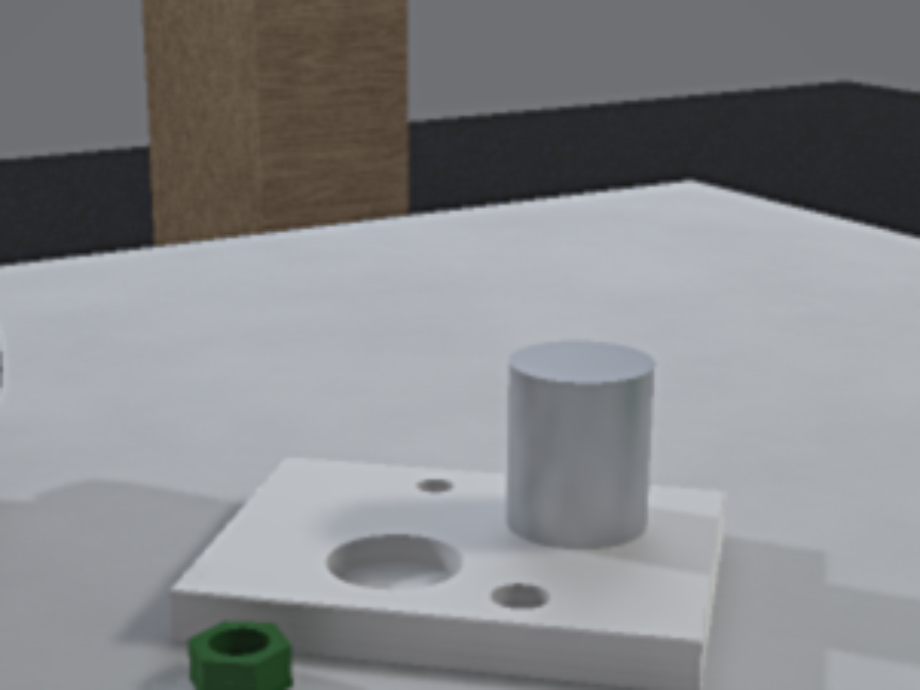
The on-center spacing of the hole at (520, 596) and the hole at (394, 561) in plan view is 2.8 cm.
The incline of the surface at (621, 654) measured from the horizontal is 90°.
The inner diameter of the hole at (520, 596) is 1.1 cm.
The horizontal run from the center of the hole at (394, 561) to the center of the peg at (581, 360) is 4.1 cm.
